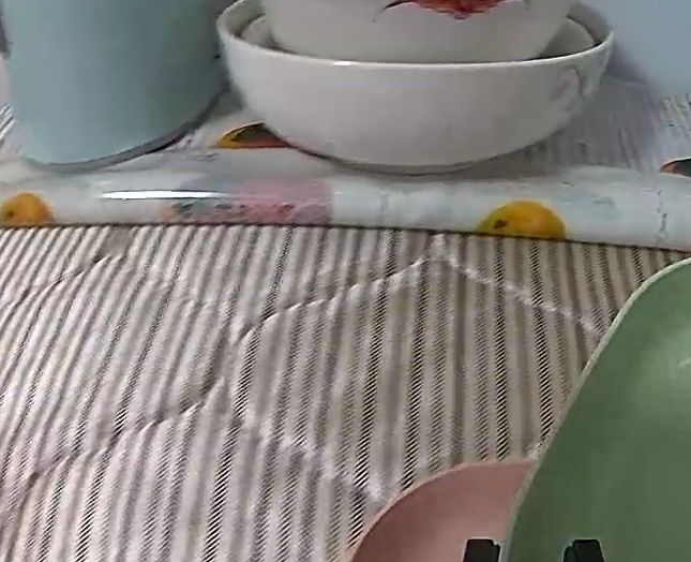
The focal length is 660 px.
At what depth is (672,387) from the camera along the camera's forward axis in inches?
5.79

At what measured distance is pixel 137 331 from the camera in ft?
0.889

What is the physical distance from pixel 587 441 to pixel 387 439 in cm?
10.0

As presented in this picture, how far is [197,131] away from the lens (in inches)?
14.98

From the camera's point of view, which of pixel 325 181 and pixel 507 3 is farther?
pixel 325 181

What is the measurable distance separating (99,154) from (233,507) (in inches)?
8.89

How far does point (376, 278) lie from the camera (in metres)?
0.282

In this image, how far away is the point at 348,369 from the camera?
24.8cm

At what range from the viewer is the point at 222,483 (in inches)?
8.58

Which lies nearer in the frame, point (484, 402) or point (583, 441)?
point (583, 441)

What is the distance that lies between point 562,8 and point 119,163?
24.3cm

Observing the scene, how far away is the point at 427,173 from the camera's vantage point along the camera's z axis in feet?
0.990

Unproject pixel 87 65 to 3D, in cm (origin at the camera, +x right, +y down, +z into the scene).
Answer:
(-14.2, -11.5, 32.1)

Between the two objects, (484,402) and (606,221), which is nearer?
(484,402)

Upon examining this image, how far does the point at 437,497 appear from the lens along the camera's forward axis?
0.585ft

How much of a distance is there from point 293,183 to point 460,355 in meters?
0.112

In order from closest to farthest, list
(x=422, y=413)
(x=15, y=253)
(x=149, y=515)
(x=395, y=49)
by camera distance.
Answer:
(x=149, y=515)
(x=422, y=413)
(x=395, y=49)
(x=15, y=253)

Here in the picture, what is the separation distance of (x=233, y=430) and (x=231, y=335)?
1.81 inches

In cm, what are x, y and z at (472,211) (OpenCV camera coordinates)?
(5.4, -3.0, 28.4)

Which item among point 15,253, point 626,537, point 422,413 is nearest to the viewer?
point 626,537

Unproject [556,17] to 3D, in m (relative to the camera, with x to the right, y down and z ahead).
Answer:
(0.088, -0.124, 0.276)

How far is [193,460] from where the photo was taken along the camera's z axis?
0.739 ft
